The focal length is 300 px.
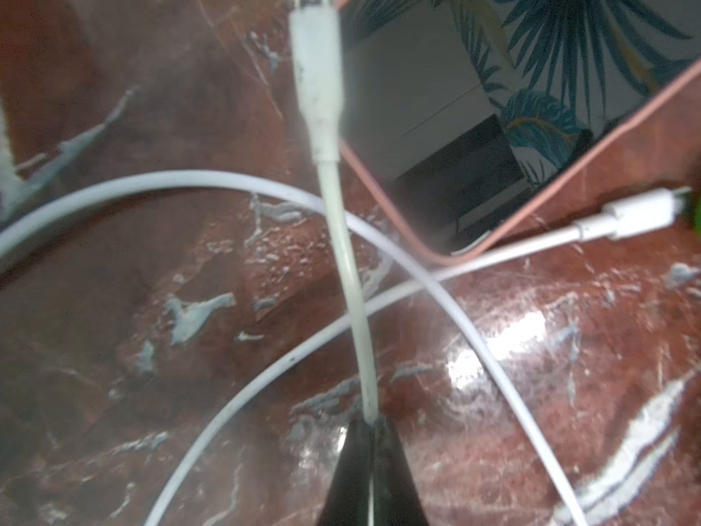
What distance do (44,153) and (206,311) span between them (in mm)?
67

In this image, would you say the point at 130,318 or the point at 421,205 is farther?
the point at 130,318

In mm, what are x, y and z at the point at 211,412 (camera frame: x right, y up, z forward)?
(-48, -49, 107)

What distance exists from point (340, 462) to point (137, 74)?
119mm

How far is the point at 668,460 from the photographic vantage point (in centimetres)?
9.8

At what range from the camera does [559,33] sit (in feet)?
0.248

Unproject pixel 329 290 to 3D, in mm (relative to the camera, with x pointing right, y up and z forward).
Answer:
(-7, -8, 98)

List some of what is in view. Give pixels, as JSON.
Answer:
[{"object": "white charging cable", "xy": [345, 273]}]

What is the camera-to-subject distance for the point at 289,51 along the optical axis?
8.9 centimetres

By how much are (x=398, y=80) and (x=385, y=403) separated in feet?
0.310

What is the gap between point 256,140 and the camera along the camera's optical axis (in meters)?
0.094

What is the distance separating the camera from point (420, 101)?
81mm

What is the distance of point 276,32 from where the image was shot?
0.292 feet

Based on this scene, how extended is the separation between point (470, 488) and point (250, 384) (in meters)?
0.085

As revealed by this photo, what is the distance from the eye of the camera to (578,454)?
10.0 cm

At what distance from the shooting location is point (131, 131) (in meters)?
0.096

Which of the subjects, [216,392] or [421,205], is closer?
[421,205]
